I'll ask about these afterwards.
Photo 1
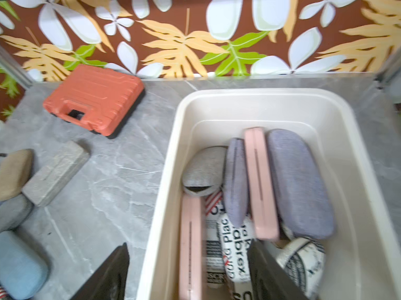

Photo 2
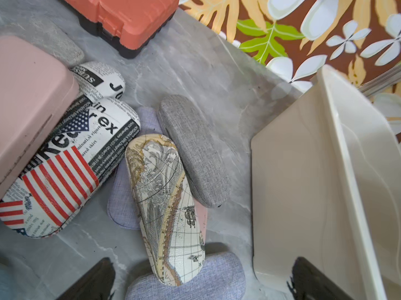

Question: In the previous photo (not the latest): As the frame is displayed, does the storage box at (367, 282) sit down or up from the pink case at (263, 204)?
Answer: down

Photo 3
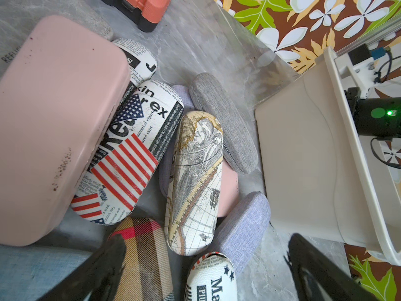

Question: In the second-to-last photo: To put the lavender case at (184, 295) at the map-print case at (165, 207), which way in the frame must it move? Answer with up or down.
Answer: up

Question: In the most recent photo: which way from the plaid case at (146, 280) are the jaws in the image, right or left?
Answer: right

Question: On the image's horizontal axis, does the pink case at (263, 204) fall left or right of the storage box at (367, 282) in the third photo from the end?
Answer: left

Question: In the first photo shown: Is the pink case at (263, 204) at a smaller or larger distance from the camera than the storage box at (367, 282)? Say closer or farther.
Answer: farther

